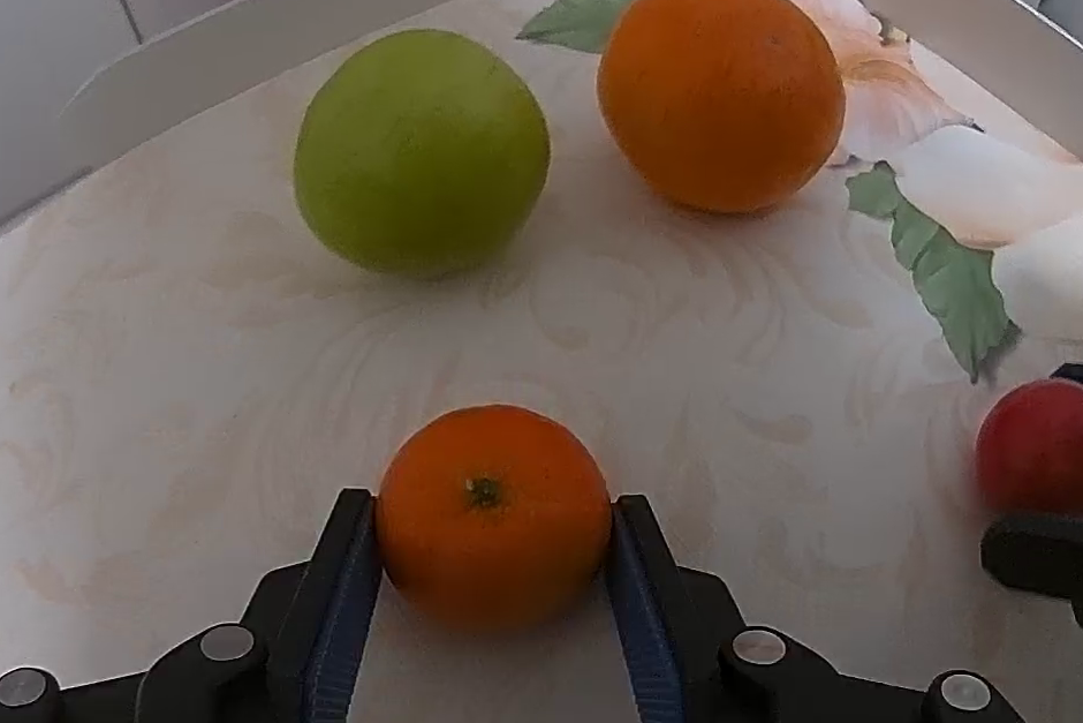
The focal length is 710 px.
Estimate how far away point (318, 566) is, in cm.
9.2
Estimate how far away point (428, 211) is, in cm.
13.7
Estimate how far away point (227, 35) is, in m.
0.185
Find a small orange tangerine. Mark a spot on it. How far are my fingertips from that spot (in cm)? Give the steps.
Where the fingertips would meet: pixel (495, 516), depth ≈ 13.1 cm
Small orange tangerine: pixel (492, 514), depth ≈ 10.1 cm
Forward = object depth − fingertip depth = 10.1 − 13.1 = -3.0 cm
Right of the fingertips ≈ 0.0 cm
Down from the fingertips ≈ -0.8 cm
Straight-line distance = √(forward² + right² + down²) = √((-3.0)² + 0.0² + (-0.8)²) = 3.1 cm
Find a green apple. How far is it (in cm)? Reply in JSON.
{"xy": [419, 151], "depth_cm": 13.2}
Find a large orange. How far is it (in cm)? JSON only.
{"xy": [721, 90], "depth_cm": 13.6}
